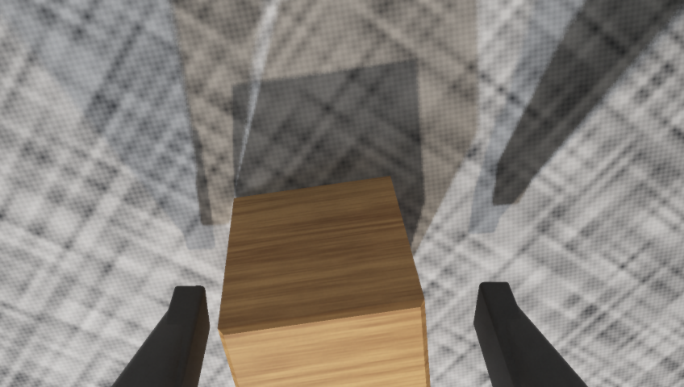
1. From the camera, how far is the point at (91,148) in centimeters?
Roughly 14.0 cm.
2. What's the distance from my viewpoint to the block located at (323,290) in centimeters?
Roughly 11.7 cm.
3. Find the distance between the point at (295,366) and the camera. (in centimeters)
Roughly 11.7 cm.
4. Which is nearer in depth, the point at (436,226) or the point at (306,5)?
The point at (306,5).
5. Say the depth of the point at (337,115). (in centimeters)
Roughly 14.1 cm.
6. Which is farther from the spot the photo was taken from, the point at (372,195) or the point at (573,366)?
The point at (573,366).
